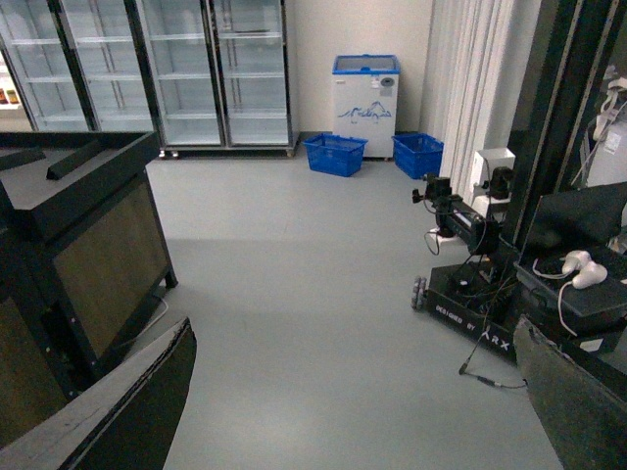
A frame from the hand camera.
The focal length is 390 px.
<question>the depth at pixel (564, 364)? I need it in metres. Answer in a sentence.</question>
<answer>The depth of pixel (564, 364) is 0.081 metres.</answer>
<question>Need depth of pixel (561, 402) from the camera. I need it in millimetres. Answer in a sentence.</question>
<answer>Along the camera's viewing axis, pixel (561, 402) is 83 millimetres out.</answer>
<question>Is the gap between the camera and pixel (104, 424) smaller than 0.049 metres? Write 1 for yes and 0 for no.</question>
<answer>0</answer>
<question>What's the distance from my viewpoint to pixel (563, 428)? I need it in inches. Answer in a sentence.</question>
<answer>Pixel (563, 428) appears at a camera distance of 3.2 inches.</answer>
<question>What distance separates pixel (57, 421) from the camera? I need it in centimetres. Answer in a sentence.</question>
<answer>The camera sees pixel (57, 421) at a depth of 6.7 centimetres.</answer>
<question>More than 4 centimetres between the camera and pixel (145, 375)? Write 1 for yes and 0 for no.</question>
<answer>1</answer>
